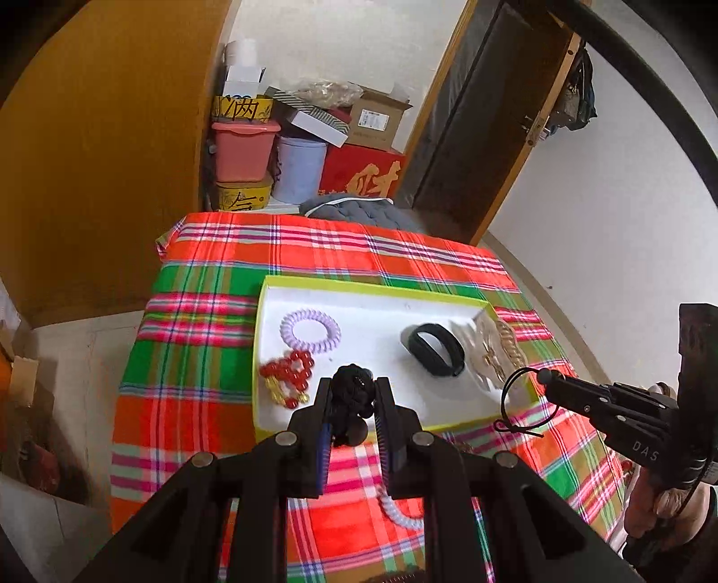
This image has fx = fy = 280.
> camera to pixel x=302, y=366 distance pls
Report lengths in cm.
21.2
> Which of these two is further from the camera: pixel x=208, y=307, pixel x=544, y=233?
pixel x=544, y=233
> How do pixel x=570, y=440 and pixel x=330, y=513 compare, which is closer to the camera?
pixel x=330, y=513
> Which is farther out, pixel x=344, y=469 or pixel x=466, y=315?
pixel x=466, y=315
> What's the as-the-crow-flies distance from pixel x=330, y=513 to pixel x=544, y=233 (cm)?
200.3
